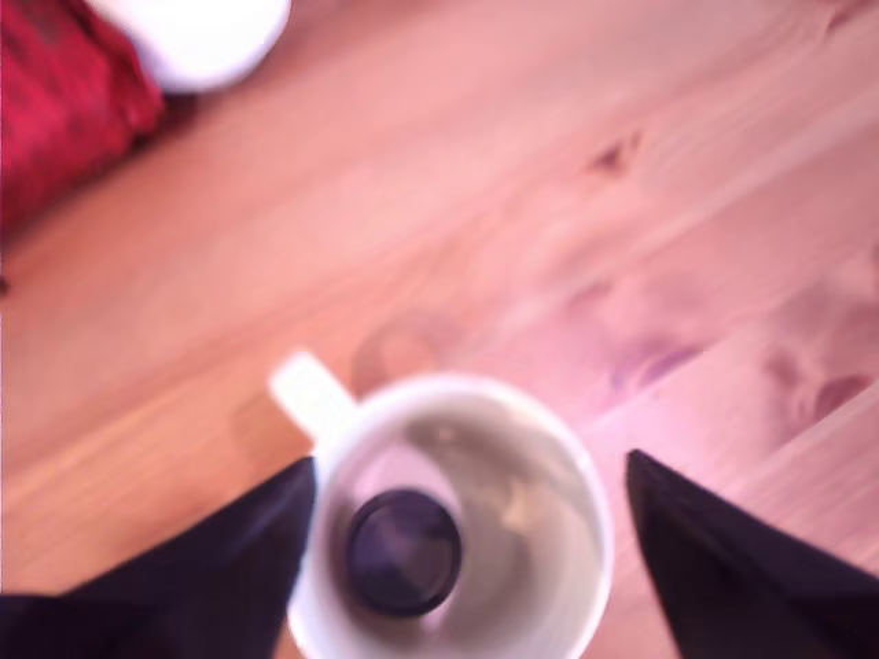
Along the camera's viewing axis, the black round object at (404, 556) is 21.7 centimeters out.
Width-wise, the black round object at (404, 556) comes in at 4.0 centimeters.
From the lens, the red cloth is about 21.1 centimeters away.
